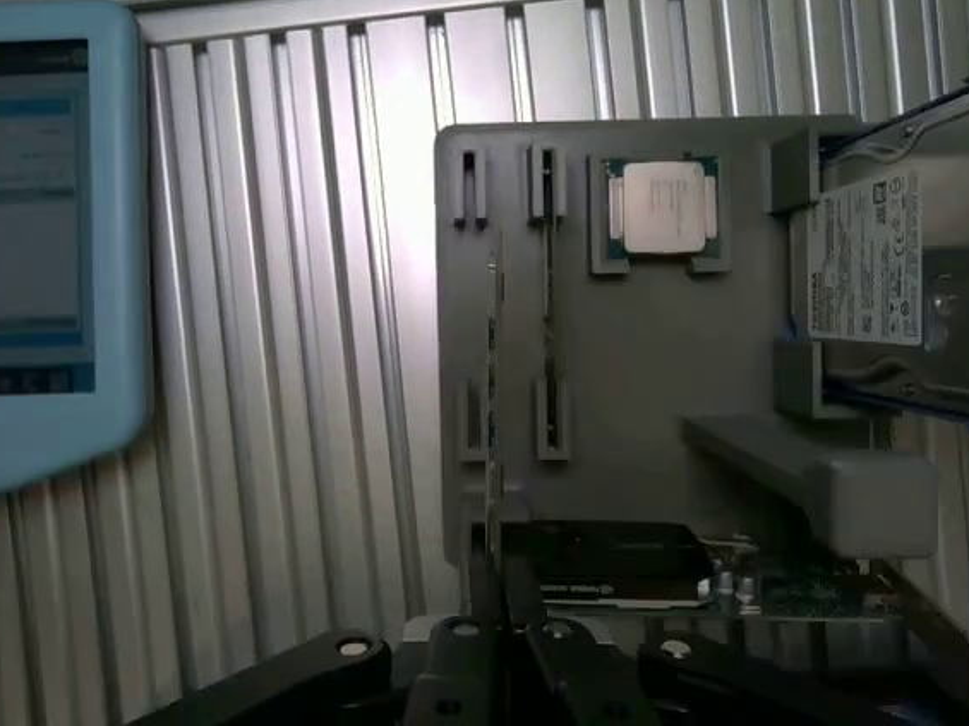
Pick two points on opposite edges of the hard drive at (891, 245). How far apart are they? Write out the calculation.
Physical span ≈ 10.4 cm
Edge pixels: (891, 120), (891, 404)
Apparent span = 404 − 120 = 284 px
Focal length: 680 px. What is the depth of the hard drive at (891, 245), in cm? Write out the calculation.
Distance = focal length × physical span ÷ apparent span = 680 × 10.4 ÷ 284 = 24.9 cm
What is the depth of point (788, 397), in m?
0.31
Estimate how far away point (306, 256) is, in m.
0.34
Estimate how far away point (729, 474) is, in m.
0.32
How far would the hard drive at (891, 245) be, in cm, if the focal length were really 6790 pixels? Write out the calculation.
Distance = focal length × physical span ÷ apparent span = 6790 × 10.4 ÷ 284 = 248.6 cm
